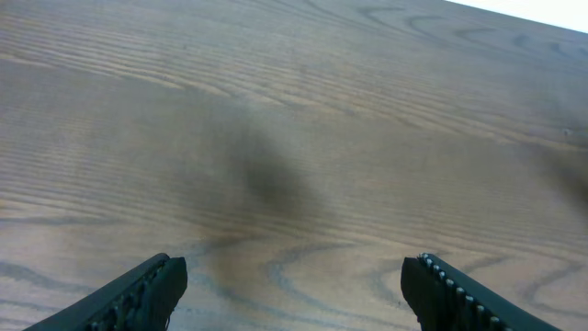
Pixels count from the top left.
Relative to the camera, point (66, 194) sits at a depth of 30.2 cm.
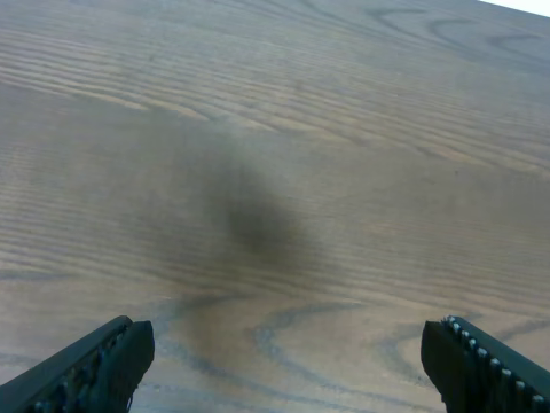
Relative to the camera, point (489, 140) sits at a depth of 45.5 cm.
